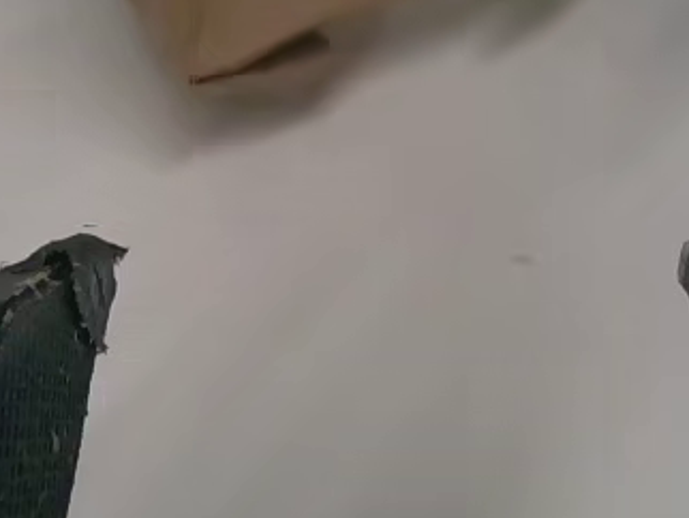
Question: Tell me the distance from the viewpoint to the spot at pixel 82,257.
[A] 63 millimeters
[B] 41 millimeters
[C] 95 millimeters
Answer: C

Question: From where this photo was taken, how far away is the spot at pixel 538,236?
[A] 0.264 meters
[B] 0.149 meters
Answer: A

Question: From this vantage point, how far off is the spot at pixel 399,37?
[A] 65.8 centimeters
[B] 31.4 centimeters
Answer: B

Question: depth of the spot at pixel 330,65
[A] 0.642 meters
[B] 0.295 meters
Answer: B

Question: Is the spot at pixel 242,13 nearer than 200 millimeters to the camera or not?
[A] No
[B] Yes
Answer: A

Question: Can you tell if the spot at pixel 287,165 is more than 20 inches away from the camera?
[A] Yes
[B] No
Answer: B

